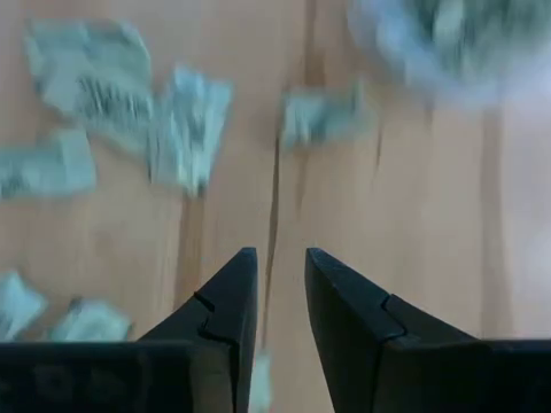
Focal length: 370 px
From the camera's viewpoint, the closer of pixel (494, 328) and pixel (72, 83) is pixel (72, 83).
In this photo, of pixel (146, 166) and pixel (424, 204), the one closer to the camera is pixel (146, 166).
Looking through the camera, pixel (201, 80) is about 0.178 m away.
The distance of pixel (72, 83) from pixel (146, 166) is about 0.048 m.
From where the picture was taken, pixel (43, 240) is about 0.160 m away.
